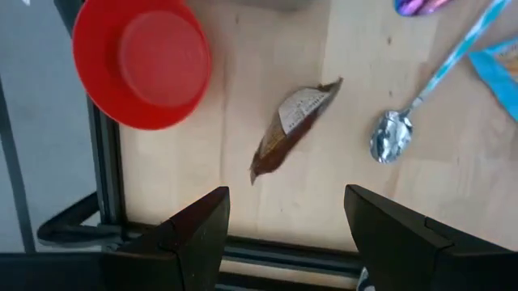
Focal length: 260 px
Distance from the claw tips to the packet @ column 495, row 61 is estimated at 0.231 meters.
